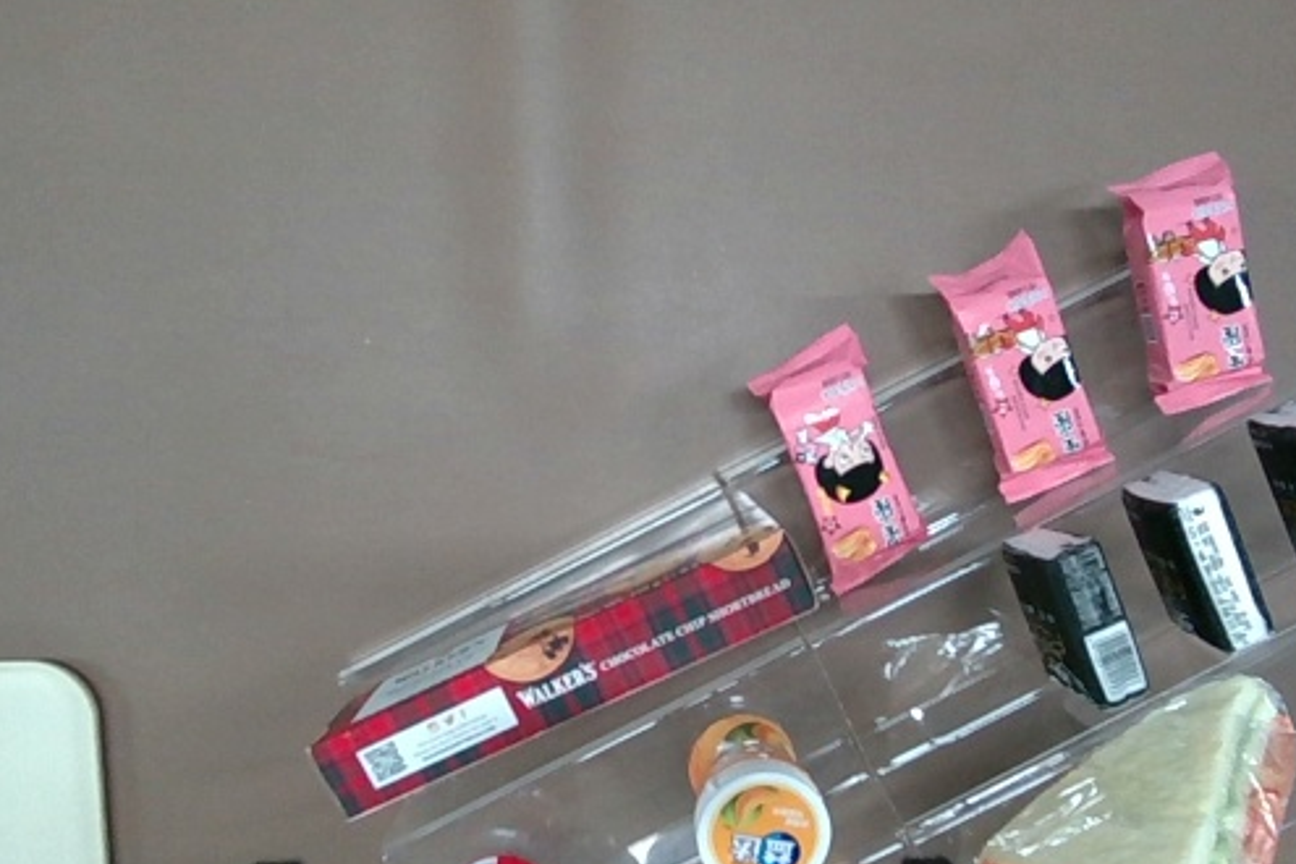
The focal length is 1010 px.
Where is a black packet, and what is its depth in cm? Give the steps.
Location: (1197, 556)
Edges: (1162, 472), (1236, 651)
Span in the image = √((1236 − 1162)² + (651 − 472)²) = 194 px
Physical span ≈ 8.5 cm
Distance from the camera = focal length × physical span / span in the image = 1010 × 8.5 / 194 = 44.3 cm
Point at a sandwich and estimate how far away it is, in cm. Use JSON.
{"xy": [1153, 844], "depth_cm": 35.8}
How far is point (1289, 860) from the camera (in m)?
0.602
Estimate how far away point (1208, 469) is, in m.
0.569
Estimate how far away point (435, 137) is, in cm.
54.0
